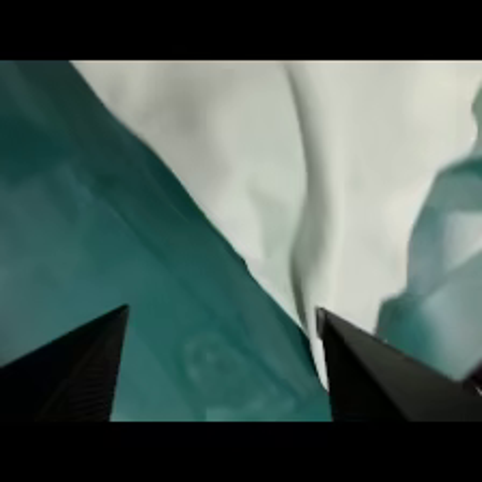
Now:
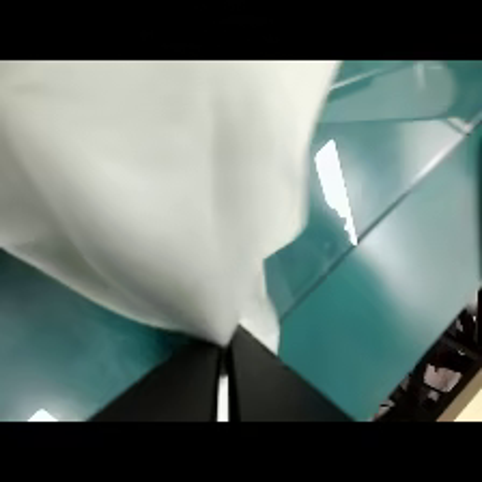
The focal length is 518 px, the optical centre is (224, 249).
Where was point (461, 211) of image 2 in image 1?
out of view
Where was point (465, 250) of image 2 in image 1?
out of view
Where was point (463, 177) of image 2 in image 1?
out of view
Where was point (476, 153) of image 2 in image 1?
out of view
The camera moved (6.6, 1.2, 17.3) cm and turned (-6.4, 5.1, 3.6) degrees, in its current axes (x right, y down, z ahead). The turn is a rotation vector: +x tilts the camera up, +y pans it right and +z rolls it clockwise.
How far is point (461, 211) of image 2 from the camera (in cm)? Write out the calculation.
Match in image 1: out of view, so can't triangulate
Estimated depth ≈ 41.4 cm
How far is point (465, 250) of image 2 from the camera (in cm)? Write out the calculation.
Match in image 1: out of view, so can't triangulate
Estimated depth ≈ 44.2 cm
